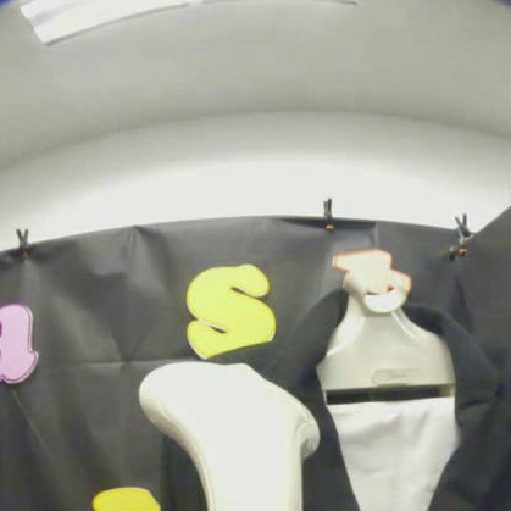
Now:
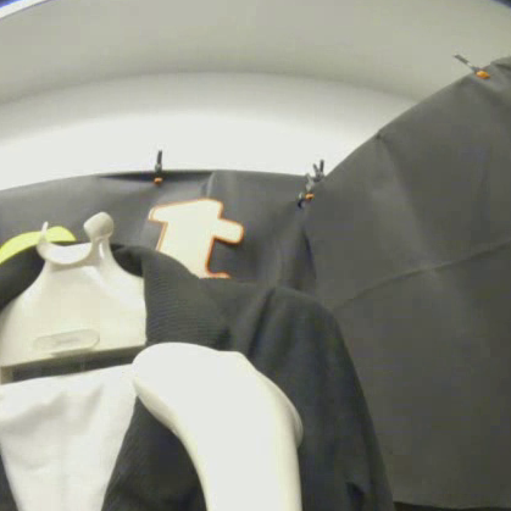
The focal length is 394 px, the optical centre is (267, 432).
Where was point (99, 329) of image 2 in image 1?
[421, 369]
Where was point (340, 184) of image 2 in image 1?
[495, 243]
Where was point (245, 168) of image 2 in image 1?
[404, 221]
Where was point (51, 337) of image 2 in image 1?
[387, 371]
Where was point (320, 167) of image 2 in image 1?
[463, 221]
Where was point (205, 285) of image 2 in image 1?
[474, 342]
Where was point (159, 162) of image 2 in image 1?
[328, 210]
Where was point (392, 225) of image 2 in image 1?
out of view
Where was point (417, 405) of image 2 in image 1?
out of view
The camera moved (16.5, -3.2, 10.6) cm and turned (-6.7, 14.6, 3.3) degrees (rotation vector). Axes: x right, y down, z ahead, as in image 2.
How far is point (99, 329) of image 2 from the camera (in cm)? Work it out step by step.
Match in image 1: (421, 369)
Lens distortion: too large to triangulate
Depth ≈ 25.8 cm
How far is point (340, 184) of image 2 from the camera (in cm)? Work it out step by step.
Match in image 1: (495, 243)
Lens distortion: too large to triangulate
Depth ≈ 64.0 cm
